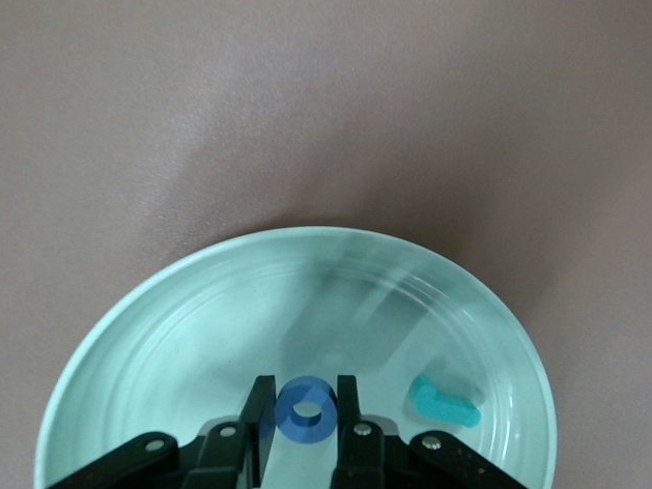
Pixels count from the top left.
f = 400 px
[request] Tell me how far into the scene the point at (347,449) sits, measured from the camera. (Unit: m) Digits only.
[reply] 0.107
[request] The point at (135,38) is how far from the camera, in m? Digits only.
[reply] 0.144
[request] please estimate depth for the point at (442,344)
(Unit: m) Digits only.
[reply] 0.170
